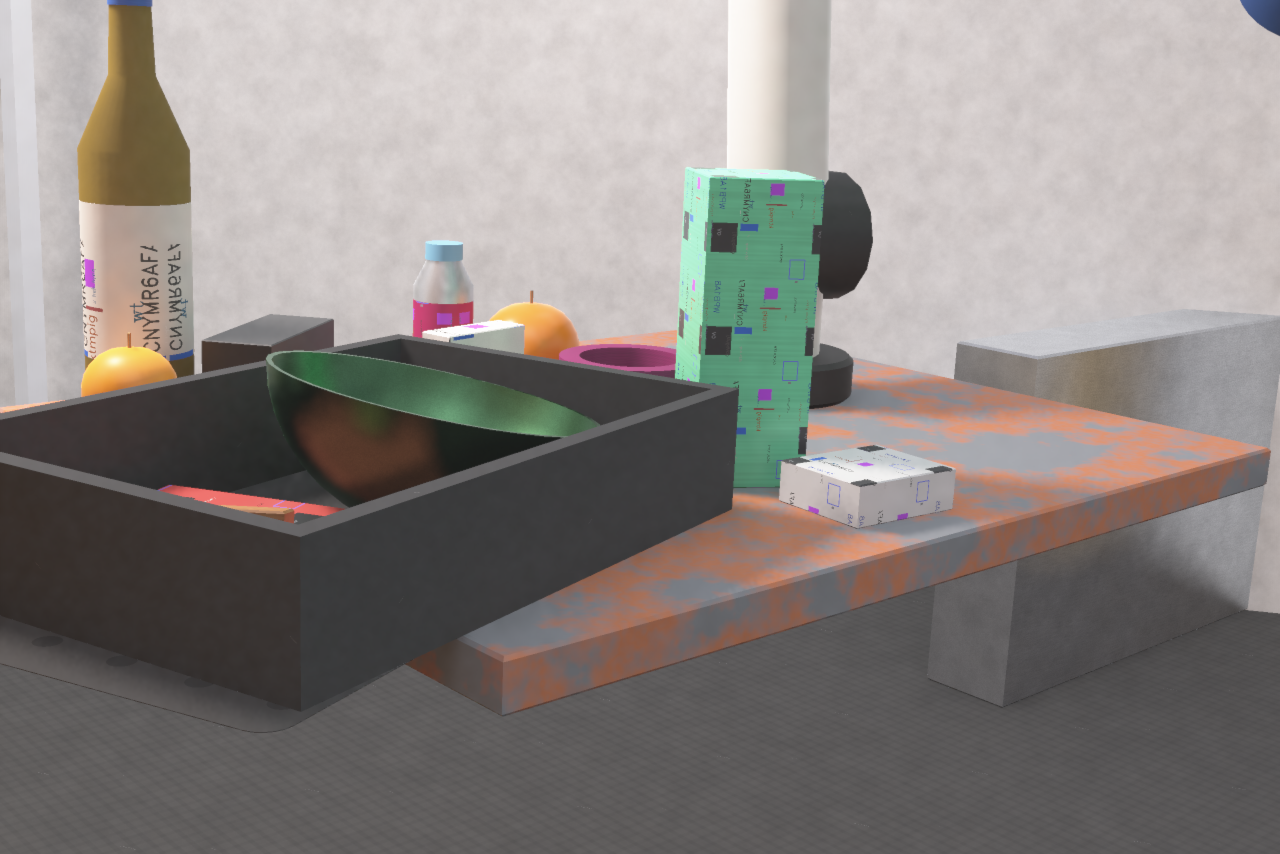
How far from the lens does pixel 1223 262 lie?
10.255 feet

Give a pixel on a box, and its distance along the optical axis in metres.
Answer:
[752,305], 0.999 metres

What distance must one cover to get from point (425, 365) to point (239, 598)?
1.366ft

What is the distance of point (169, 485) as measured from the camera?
881 millimetres

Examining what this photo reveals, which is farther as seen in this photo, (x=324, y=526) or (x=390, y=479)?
(x=390, y=479)

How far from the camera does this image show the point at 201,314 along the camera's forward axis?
11.701 feet

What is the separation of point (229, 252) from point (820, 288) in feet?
8.15

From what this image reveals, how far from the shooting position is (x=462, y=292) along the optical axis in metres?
1.28

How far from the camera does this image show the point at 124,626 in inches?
27.79

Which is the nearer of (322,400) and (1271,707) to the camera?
(322,400)

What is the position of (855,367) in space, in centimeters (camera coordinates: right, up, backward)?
(19.4, 5.3, -144.4)

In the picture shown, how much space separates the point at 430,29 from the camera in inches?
131.01

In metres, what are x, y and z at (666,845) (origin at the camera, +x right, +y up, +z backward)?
(0.036, -0.571, -2.193)

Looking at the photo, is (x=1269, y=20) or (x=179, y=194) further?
(x=179, y=194)

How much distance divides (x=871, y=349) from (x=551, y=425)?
7.873 ft

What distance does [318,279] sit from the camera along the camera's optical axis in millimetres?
3495

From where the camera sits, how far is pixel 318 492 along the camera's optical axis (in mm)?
964

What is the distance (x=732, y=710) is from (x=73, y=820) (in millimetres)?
1036
